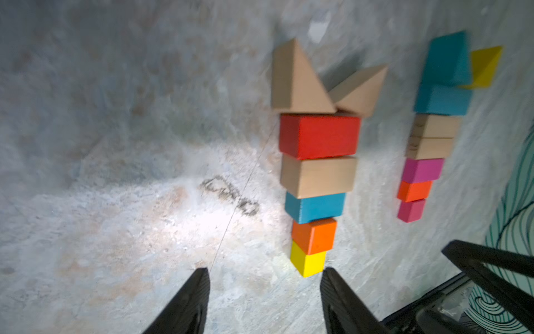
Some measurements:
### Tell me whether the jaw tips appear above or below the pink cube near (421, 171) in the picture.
below

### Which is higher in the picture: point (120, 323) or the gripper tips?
the gripper tips

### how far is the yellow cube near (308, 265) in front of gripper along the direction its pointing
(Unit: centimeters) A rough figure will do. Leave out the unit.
6

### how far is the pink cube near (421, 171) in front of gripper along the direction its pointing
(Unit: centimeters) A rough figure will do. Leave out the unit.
14

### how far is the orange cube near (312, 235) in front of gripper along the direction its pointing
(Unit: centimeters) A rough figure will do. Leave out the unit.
6

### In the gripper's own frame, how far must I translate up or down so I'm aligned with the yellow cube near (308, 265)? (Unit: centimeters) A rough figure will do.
down 7

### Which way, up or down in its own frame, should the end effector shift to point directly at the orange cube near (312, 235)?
down

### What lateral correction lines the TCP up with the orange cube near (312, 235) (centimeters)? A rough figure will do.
right 4

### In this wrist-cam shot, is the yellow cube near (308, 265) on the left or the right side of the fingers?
right

